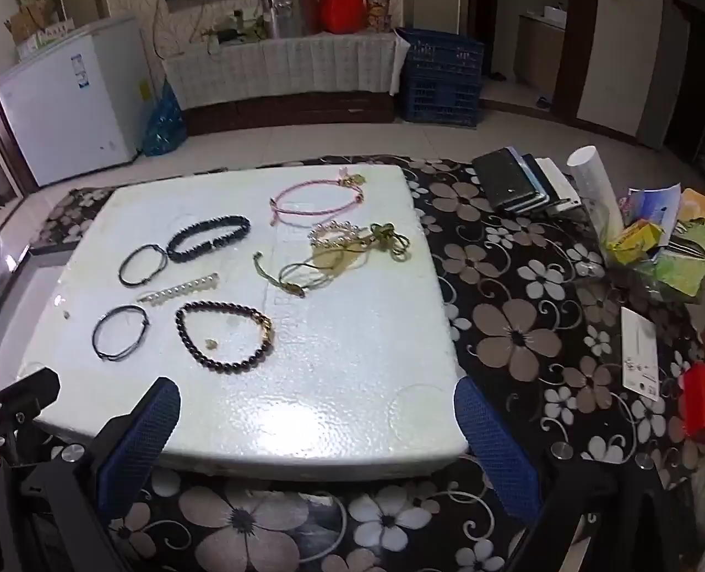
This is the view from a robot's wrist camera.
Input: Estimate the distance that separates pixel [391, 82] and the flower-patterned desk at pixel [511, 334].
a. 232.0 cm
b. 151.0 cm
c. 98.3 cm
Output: b
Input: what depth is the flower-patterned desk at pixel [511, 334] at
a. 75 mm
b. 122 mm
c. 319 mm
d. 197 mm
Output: c
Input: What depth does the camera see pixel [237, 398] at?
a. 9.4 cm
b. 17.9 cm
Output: b
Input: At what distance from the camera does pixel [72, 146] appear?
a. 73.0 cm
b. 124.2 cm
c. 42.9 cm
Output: b
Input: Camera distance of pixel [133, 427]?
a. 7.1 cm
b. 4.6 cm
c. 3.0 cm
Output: a
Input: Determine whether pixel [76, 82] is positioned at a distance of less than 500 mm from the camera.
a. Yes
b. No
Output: b
